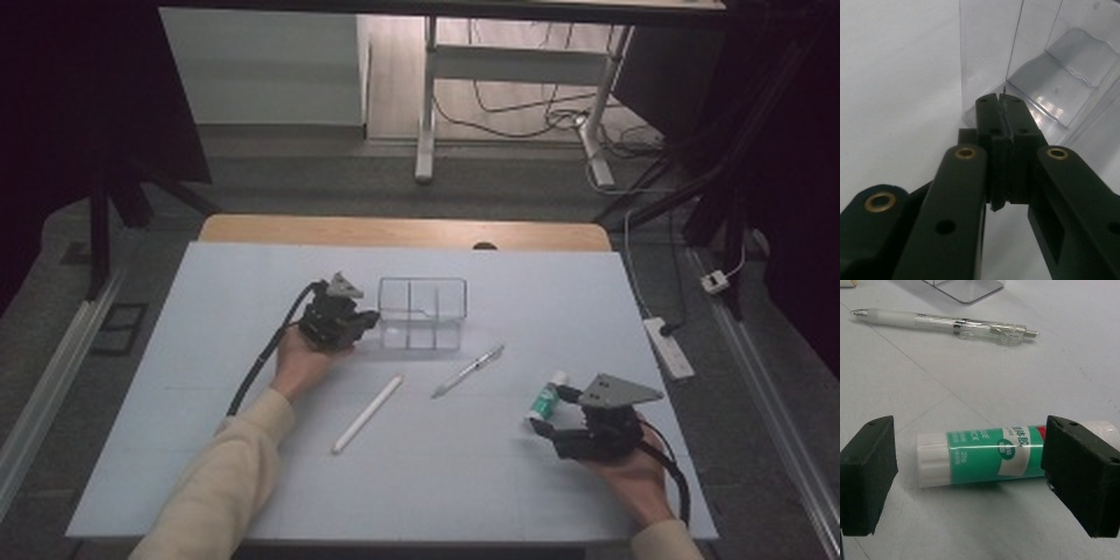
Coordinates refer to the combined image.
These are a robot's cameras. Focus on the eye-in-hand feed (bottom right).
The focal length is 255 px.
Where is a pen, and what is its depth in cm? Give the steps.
Location: (945, 325)
Endpoints: (852, 313), (1036, 338)
Apparent size = √((1036 − 852)² + (338 − 313)²) = 186 px
Actual size ≈ 14.8 cm
Distance from the camera = focal length × actual size / apparent size = 255 × 14.8 / 186 = 20.3 cm
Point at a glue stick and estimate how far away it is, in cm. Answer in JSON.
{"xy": [1003, 454], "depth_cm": 11.4}
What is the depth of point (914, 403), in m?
0.160
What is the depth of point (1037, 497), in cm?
12.8
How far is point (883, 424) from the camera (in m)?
0.090
